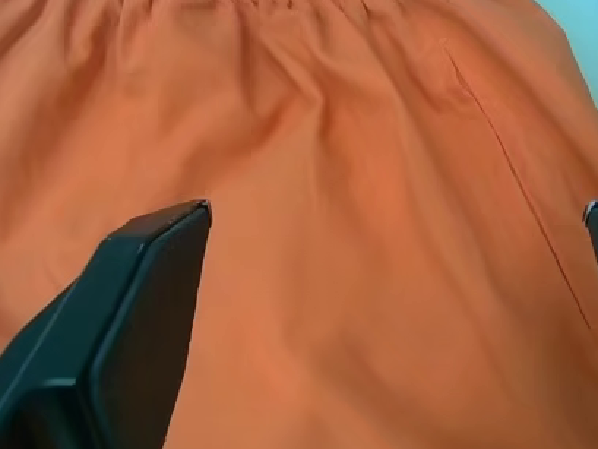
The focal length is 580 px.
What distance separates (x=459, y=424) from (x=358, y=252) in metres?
0.067

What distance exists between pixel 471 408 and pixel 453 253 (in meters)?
0.050

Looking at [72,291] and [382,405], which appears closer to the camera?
[72,291]

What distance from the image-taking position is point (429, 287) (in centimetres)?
19.8

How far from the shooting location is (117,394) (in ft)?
0.224

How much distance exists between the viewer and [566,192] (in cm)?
19.1

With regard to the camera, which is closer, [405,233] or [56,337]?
[56,337]

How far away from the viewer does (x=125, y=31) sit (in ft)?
0.852

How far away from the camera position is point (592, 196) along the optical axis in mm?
187

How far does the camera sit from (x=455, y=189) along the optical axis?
0.207m

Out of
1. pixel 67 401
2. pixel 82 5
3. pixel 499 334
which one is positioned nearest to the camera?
pixel 67 401

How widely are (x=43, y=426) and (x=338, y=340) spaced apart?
14.4 centimetres

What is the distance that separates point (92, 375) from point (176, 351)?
2.3 cm

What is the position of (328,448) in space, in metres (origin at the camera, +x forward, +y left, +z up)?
(0.187, -0.010, -0.070)

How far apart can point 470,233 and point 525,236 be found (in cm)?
1.9

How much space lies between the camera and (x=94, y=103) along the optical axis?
0.251m

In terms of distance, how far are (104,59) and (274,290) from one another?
129 millimetres

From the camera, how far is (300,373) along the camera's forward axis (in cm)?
20.1

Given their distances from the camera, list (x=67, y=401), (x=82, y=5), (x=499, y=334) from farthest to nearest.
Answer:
1. (x=82, y=5)
2. (x=499, y=334)
3. (x=67, y=401)

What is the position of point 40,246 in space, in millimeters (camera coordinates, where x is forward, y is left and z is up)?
(229, 98, -8)

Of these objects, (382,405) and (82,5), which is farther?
(82,5)

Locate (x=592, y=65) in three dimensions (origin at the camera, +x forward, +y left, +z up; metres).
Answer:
(0.225, -0.120, 0.065)

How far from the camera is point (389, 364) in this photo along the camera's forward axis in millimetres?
192
